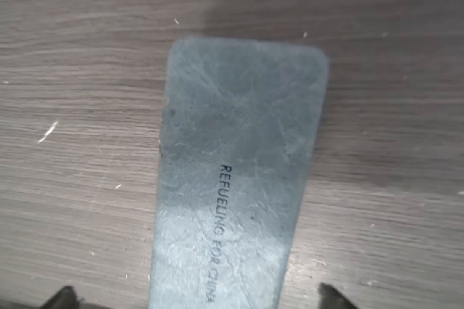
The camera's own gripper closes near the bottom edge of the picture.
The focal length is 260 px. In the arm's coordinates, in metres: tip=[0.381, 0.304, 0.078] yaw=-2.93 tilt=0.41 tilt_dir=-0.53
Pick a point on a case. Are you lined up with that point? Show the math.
Case: at (231, 198)
Where the gripper would land: (218, 271)
Offset right in the picture ≈ 0.005 m
Offset up in the picture ≈ 0.032 m
Picture right, in the arm's axes = (cos(yaw), sin(yaw)) = (cos(-2.93), sin(-2.93)) = (-0.978, -0.210)
Picture up, in the arm's axes = (-sin(yaw), cos(yaw)) = (0.210, -0.978)
Move = offset right × picture right + offset up × picture up = 0.005 × (-0.978, -0.210) + 0.032 × (0.210, -0.978) = (0.002, -0.032) m
Target = tip + move = (0.381, 0.304) + (0.002, -0.032) = (0.383, 0.272) m
Distance to move = √(0.002² + (-0.032)²) = 0.032 m
Lined up (within 0.02 m)? 0.032 ≥ 0.02, so no
